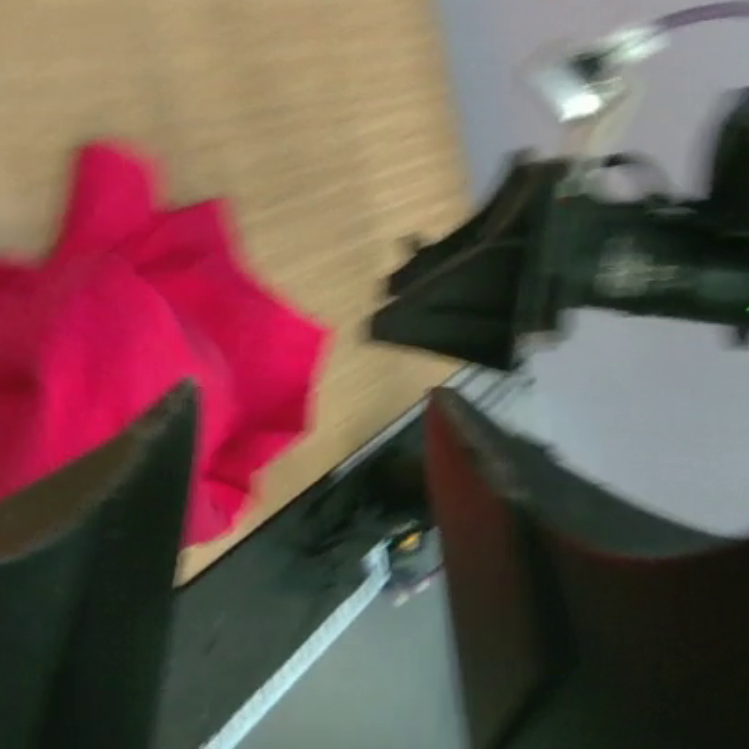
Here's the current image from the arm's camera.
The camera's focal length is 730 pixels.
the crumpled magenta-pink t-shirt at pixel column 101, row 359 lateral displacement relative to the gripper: left 4.5 in
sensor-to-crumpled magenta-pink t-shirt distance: 14.6 in
